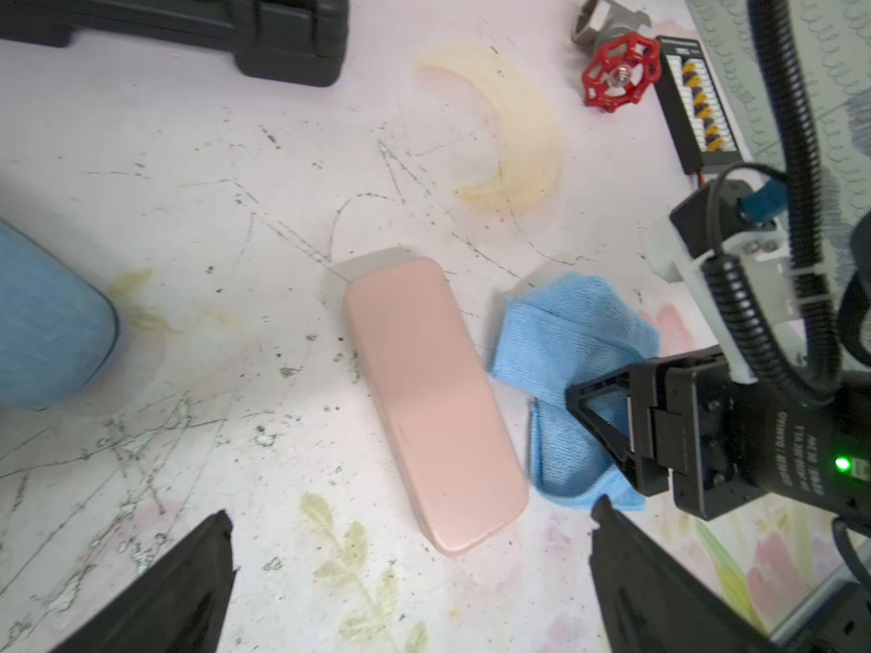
Relative to the end effector, the pink eyeglass case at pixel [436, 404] falls on the right.
The gap between the jaw tips and the crumpled blue cloth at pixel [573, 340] is about 22.3 cm.
The camera depth at the pink eyeglass case is 22.4 cm.
